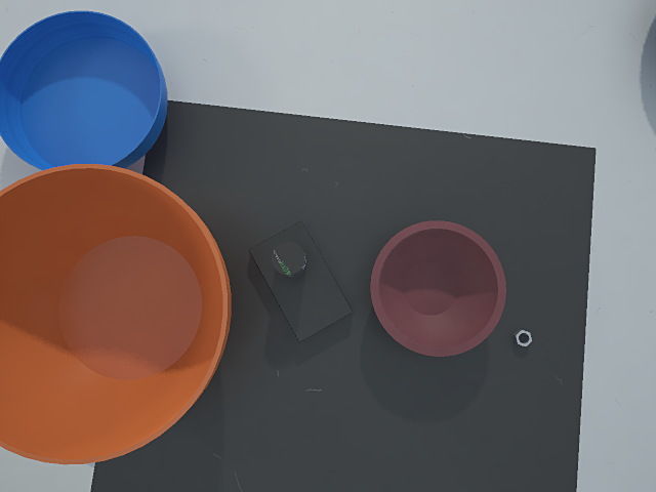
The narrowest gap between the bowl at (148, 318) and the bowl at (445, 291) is 84 millimeters.
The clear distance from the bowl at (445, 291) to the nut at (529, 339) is 28 millimeters.
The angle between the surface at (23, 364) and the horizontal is 60 deg.
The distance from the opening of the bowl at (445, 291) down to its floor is 24 millimeters.
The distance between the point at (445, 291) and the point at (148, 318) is 195 millimeters.
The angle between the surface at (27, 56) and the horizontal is 77 deg.
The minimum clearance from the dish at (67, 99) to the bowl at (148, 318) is 18 millimeters.
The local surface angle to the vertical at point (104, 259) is 90 deg.
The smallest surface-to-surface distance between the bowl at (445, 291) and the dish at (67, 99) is 164 millimeters.
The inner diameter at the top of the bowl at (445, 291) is 73 millimeters.
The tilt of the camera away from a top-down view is 6 deg.
